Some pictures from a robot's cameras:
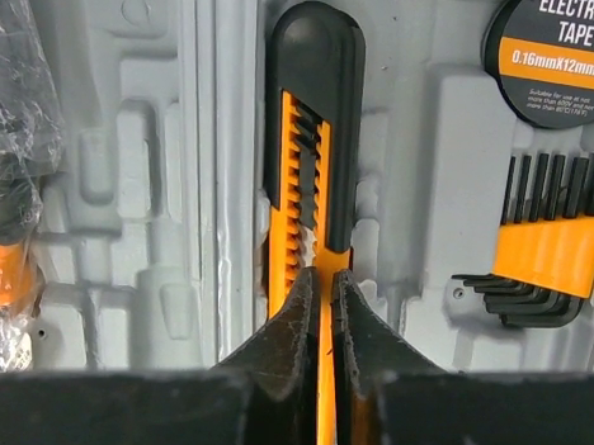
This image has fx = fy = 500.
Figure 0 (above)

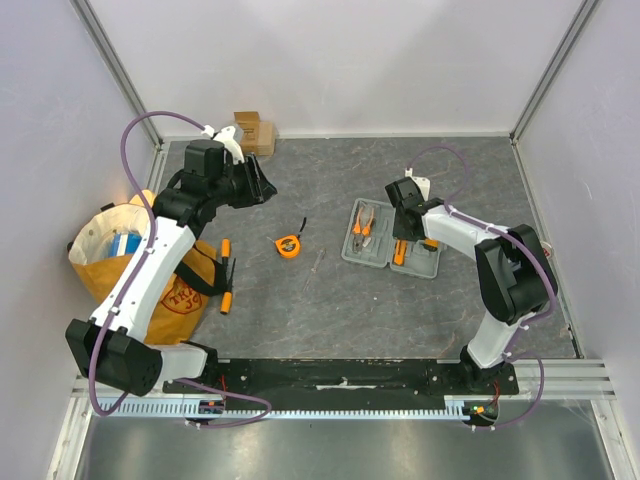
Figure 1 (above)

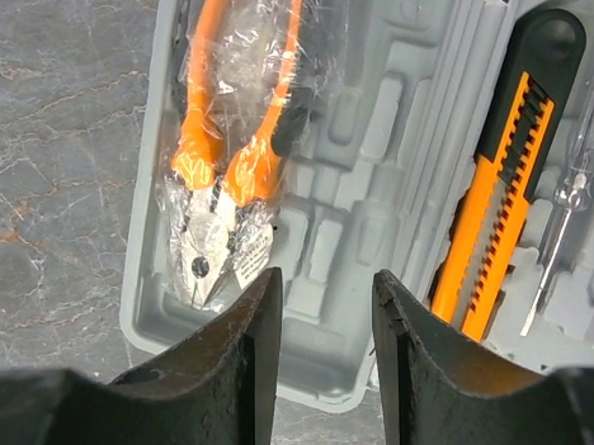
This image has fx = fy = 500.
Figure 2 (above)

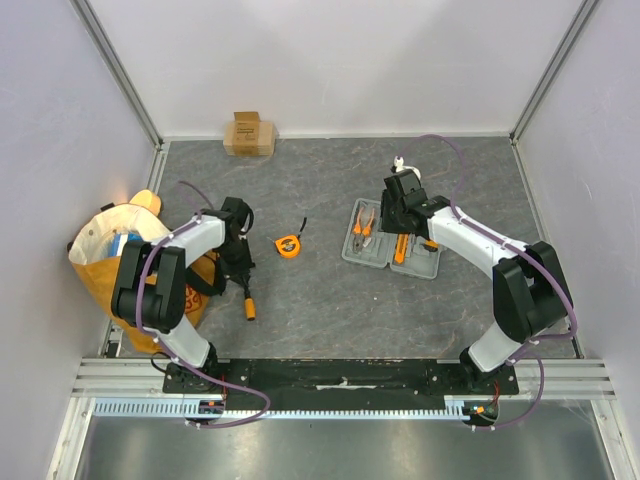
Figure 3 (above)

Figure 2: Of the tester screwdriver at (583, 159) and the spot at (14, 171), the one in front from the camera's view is the tester screwdriver at (583, 159).
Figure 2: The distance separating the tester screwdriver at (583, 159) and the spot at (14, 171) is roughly 0.268 m.
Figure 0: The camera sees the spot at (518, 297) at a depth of 0.163 m.
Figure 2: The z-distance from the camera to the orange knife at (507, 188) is 0.191 m.
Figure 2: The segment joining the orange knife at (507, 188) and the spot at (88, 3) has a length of 0.203 m.
